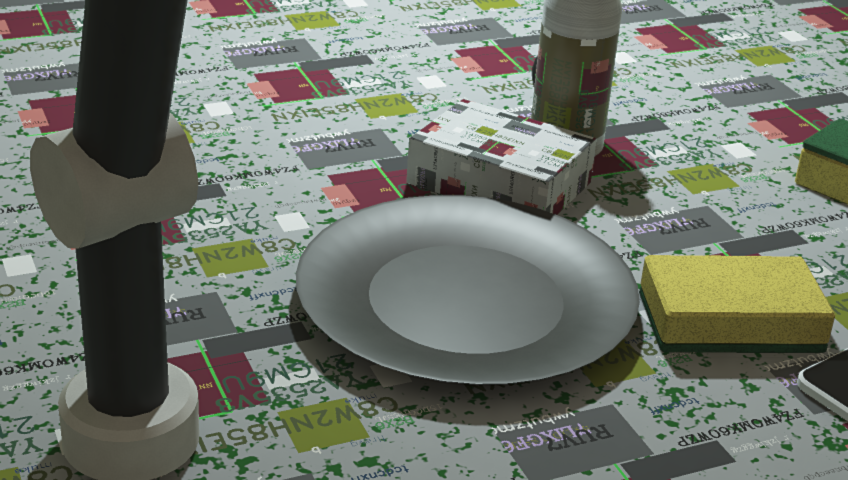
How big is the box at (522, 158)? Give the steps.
Physical span ≈ 13.5 cm
Edge pixels: (409, 139), (591, 171)
Span in the image = sqrt((591 - 409)^2 + (171 - 139)^2) = 185 px
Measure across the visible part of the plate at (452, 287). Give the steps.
Physical span ≈ 21.5 cm
Edge pixels: (296, 275), (639, 303)
Span in the image = sqrt((639 - 296)^2 + (303 - 275)^2) = 344 px
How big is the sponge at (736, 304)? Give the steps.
Physical span ≈ 11.3 cm
Edge pixels: (643, 304), (829, 304)
Span in the image = 829 - 643 = 186 px
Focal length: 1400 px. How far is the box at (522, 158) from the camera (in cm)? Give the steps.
Depth = focal length * physical span / span in the image = 1400 * 13.5 / 185 = 102.2 cm
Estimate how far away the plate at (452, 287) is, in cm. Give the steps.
Depth = focal length * physical span / span in the image = 1400 * 21.5 / 344 = 87.5 cm
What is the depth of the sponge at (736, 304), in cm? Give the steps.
Depth = focal length * physical span / span in the image = 1400 * 11.3 / 186 = 85.1 cm
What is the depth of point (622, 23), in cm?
130.5
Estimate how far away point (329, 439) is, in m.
0.767
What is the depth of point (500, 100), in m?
1.148
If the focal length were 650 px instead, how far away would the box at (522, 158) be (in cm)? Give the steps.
Depth = focal length * physical span / span in the image = 650 * 13.5 / 185 = 47.4 cm
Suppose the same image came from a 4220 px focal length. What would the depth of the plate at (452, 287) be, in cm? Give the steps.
Depth = focal length * physical span / span in the image = 4220 * 21.5 / 344 = 263.8 cm
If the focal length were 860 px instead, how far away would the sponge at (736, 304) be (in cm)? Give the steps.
Depth = focal length * physical span / span in the image = 860 * 11.3 / 186 = 52.2 cm
